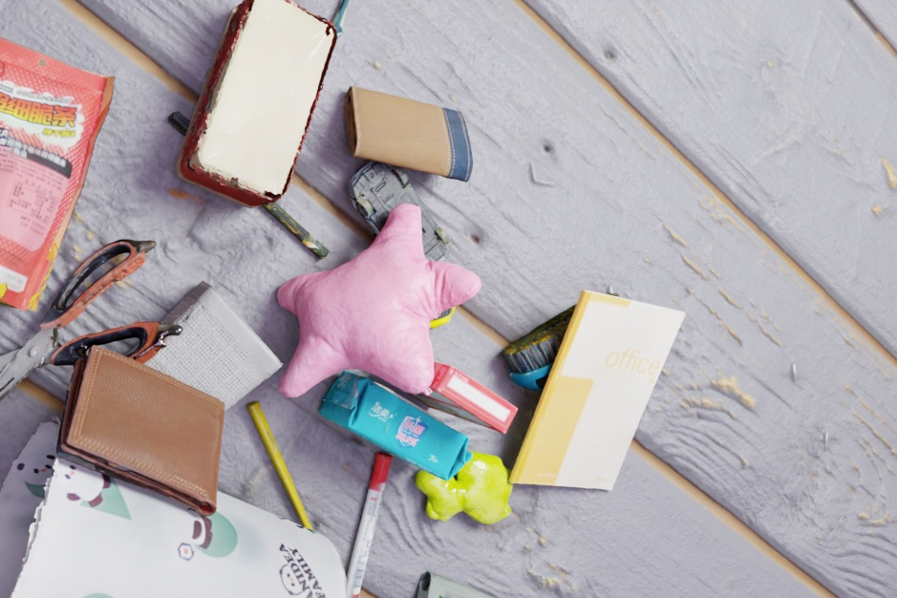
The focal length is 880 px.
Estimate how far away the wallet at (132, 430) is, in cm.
64.1
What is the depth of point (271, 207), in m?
0.776
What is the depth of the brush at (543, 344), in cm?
88.4
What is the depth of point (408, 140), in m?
0.787
